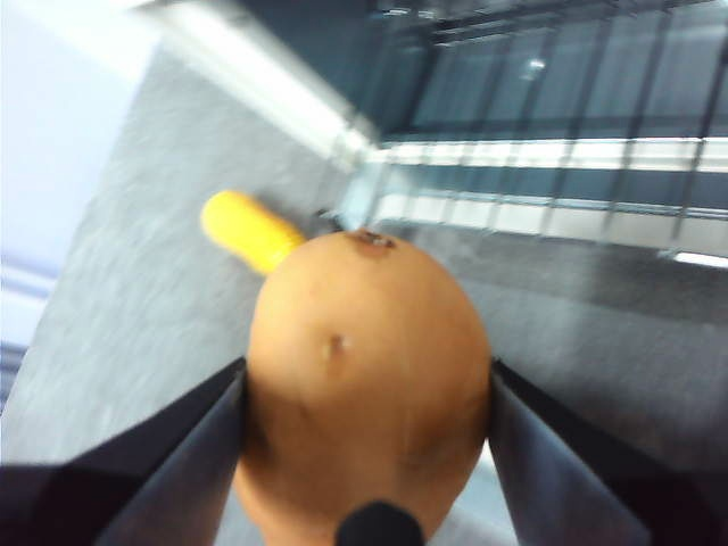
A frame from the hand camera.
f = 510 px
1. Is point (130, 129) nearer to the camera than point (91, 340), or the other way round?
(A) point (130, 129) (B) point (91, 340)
B
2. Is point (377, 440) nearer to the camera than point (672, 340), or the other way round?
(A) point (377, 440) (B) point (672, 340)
A
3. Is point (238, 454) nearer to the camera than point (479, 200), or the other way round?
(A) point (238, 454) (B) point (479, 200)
A
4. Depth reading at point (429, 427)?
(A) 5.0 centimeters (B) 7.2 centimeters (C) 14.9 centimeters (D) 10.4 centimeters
D
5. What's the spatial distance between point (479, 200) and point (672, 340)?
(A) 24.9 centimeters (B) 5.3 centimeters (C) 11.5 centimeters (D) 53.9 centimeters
C
